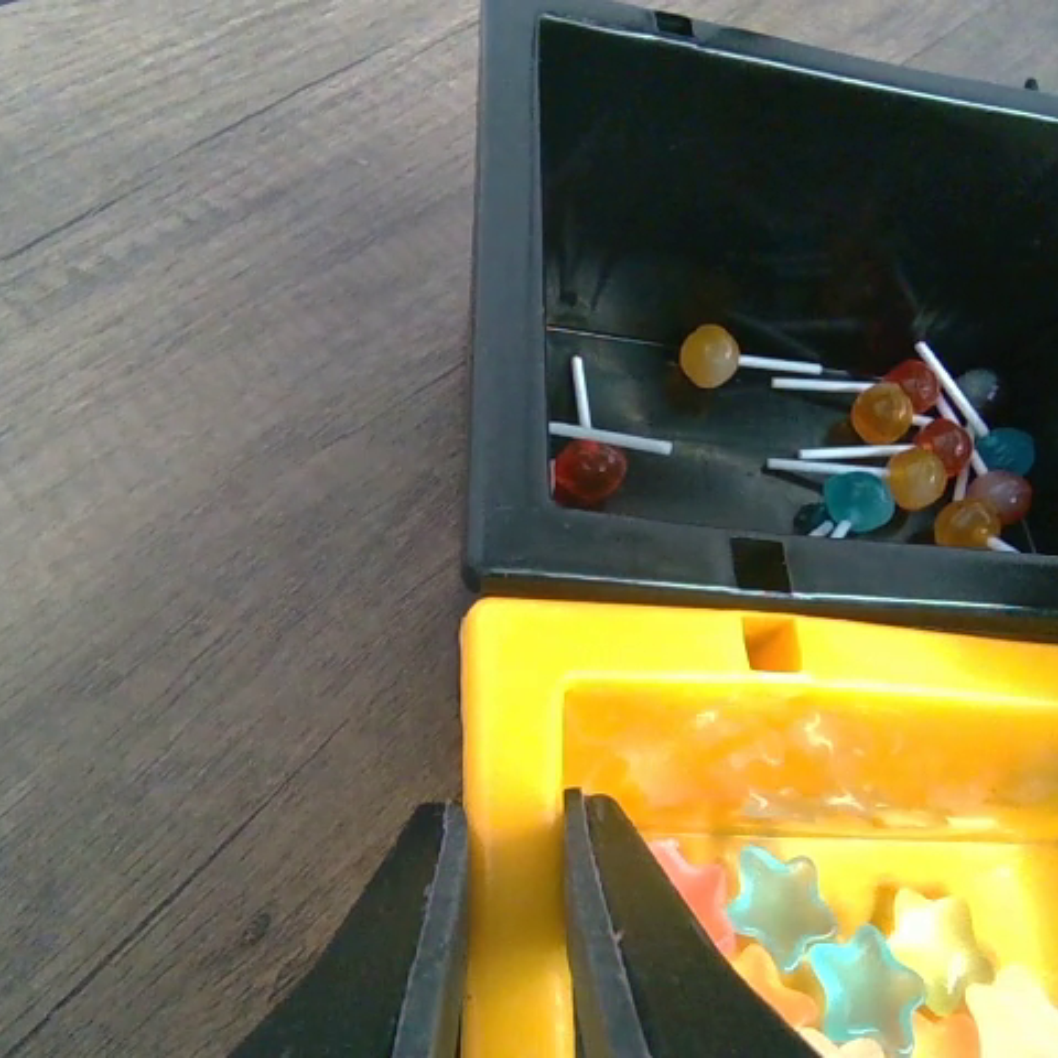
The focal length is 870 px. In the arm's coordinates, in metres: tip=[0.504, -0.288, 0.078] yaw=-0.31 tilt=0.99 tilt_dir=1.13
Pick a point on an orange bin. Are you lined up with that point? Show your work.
Orange bin: at (1023, 781)
Spot straight below the gripper: (517, 851)
Offset right in the image ~ 0.084 m
Offset up in the image ~ 0.015 m
Image right, in the arm's axes = (cos(yaw), sin(yaw)) = (cos(-0.31), sin(-0.31)) = (0.952, -0.305)
Image up, in the arm's axes = (-sin(yaw), cos(yaw)) = (0.305, 0.952)
Move = offset right * image right + offset up * image up = 0.084 * (0.952, -0.305) + 0.015 * (0.305, 0.952) = (0.085, -0.011) m
New position = tip + move = (0.504, -0.288) + (0.085, -0.011) = (0.589, -0.299) m
Length of the move = sqrt(0.085**2 + (-0.011)**2) = 0.086 m
Lined up (within 0.02 m)? 0.086 >= 0.02, so no
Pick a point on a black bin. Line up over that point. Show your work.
Black bin: at (686, 175)
Spot straight below the gripper: (517, 851)
Offset right in the image ~ 0.038 m
Offset up in the image ~ 0.135 m
Image right, in the arm's axes = (cos(yaw), sin(yaw)) = (cos(-0.31), sin(-0.31)) = (0.952, -0.305)
Image up, in the arm's axes = (-sin(yaw), cos(yaw)) = (0.305, 0.952)
Move = offset right * image right + offset up * image up = 0.038 * (0.952, -0.305) + 0.135 * (0.305, 0.952) = (0.077, 0.117) m
New position = tip + move = (0.504, -0.288) + (0.077, 0.117) = (0.581, -0.171) m
Length of the move = sqrt(0.077**2 + 0.117**2) = 0.140 m
Lined up before the move (within 0.02 m)? 0.140 >= 0.02, so no
